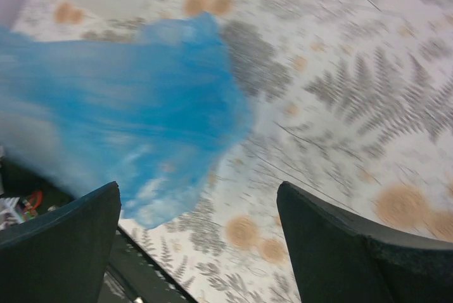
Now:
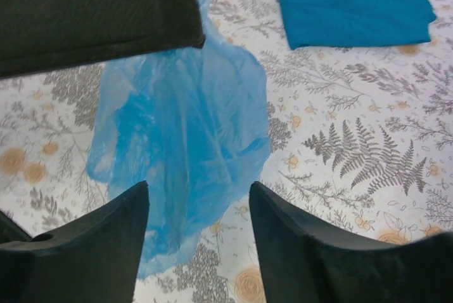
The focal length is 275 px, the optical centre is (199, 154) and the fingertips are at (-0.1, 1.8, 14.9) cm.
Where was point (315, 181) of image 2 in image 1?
[314, 131]
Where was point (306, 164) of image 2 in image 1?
[307, 112]
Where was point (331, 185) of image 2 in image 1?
[332, 134]
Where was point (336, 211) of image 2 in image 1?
[335, 164]
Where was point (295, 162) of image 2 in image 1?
[294, 111]
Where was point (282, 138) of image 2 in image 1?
[281, 84]
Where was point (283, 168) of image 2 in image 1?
[280, 118]
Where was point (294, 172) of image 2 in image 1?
[292, 122]
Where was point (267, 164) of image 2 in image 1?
[263, 115]
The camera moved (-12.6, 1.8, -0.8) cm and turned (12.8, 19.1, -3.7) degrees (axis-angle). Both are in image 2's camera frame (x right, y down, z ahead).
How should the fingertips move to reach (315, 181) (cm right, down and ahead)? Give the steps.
Same point in image 1: (314, 131)
Lens distortion: small
Corrected for the turn = (314, 131) rotated by (-12.8, -19.1, 3.7) degrees = (216, 197)
Disparity in x = 216 − 315 = -99 px
Pixels from centre = 216 − 199 = 17 px
Depth = (focal length × move right − pixels from centre × move ahead) ÷ disparity = (275 × (-12.6) − 17 × (-0.8)) ÷ (-99) = (-3465 − (-13.6)) ÷ (-99) = -3451.4 ÷ (-99) = 34.9 cm
Right of the camera = (x − centre x) × depth ÷ focal length = (315 − 199) × 34.9 ÷ 275 = 14.7 cm
Down from the camera = (y − centre y) × depth ÷ focal length = (181 − 154) × 34.9 ÷ 275 = 3.4 cm
From the fingertips = (right, down, depth) − fingertips = (14.7, 3.4, 34.9) − (-0.1, 1.8, 14.9) = (14.8, 1.6, 20.0) cm
Is that point where the fingertips would close? no
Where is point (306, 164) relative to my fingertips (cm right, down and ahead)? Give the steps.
Same point in image 1: (307, 112)
Lens distortion: small
Corrected for the turn = (307, 112) rotated by (-12.8, -19.1, 3.7) degrees = (210, 179)
Disparity in x = 210 − 306 = -96 px
Pixels from centre = 210 − 199 = 11 px
Depth = (focal length × move right − pixels from centre × move ahead) ÷ disparity = (275 × (-12.6) − 11 × (-0.8)) ÷ (-96) = (-3465 − (-8.8)) ÷ (-96) = -3456.2 ÷ (-96) = 36.0 cm
Right of the camera ≈ 14.1 cm
Down from the camera ≈ 1.4 cm
From the fingertips = (right, down, depth) − fingertips = (14.1, 1.4, 36.0) − (-0.1, 1.8, 14.9) = (14.2, -0.4, 21.1) cm
Is that point where the fingertips would close? no
